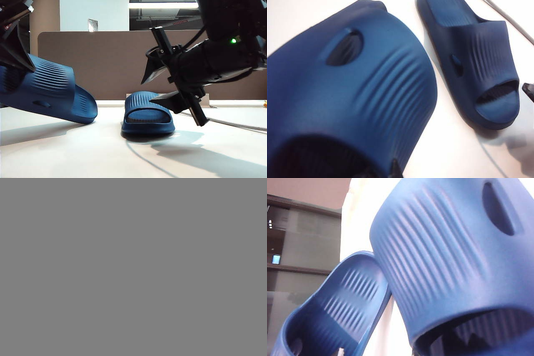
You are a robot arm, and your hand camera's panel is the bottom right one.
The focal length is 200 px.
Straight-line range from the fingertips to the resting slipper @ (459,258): 6.4 centimetres.
